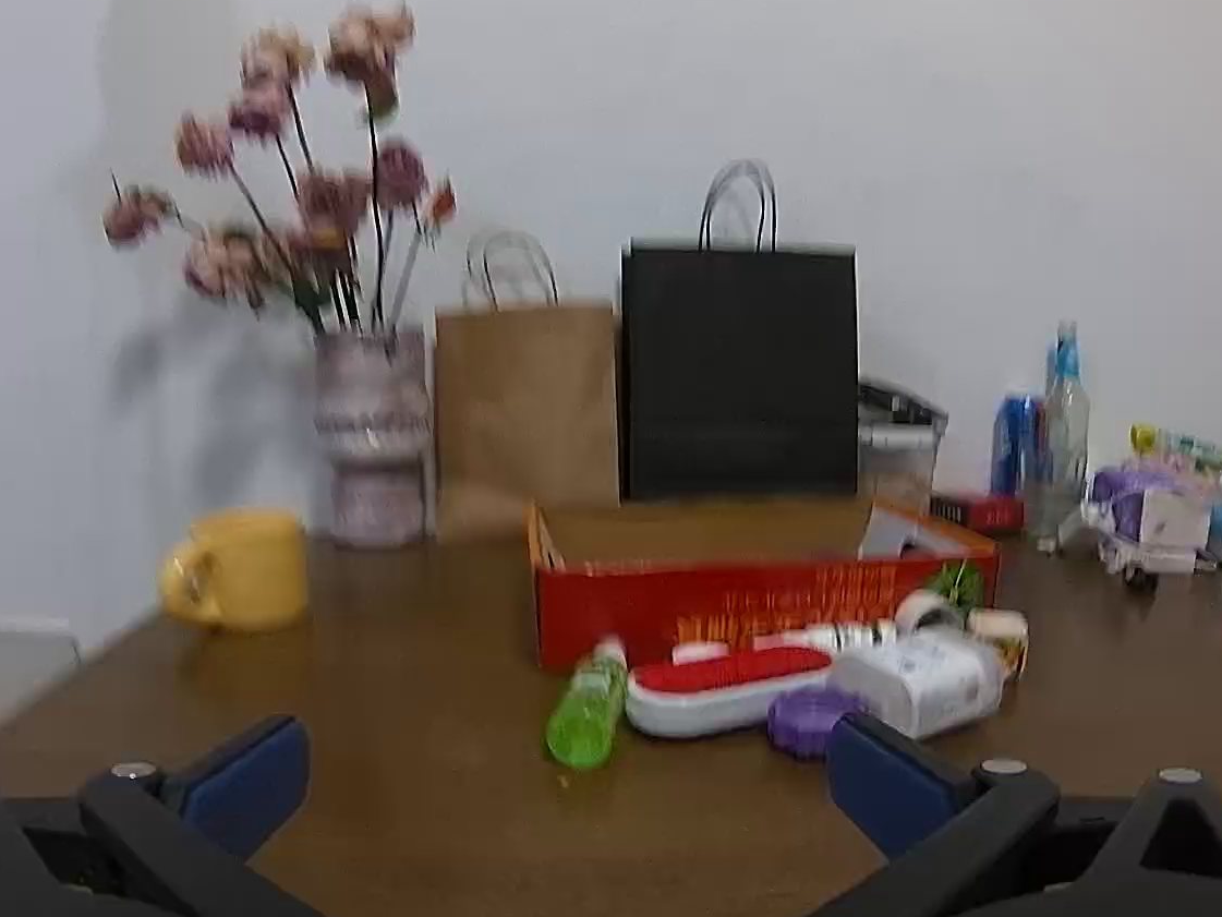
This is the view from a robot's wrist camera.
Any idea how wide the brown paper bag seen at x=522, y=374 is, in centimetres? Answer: Around 20.9 cm across.
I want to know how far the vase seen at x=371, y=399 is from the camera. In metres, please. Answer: About 0.843 m from the camera.
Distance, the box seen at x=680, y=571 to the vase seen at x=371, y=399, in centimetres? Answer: 46.4 cm
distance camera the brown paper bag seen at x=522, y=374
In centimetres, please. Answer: That's 90.4 cm.
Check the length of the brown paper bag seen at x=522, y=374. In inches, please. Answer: Roughly 12.7 in at its longest.
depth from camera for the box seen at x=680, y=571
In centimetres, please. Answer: About 51.1 cm from the camera.
